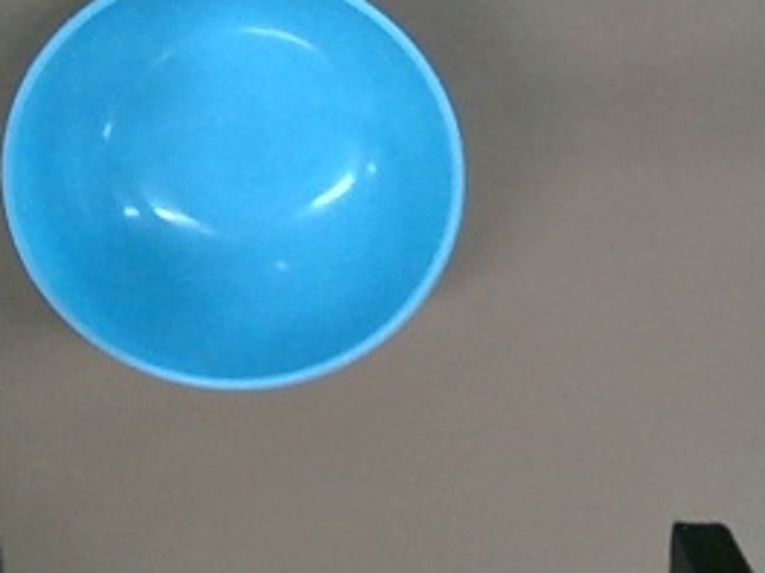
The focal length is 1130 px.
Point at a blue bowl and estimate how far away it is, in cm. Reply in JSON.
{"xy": [234, 146], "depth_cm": 37.3}
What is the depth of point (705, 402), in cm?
43.4
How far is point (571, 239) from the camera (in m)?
0.41
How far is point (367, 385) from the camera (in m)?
0.42
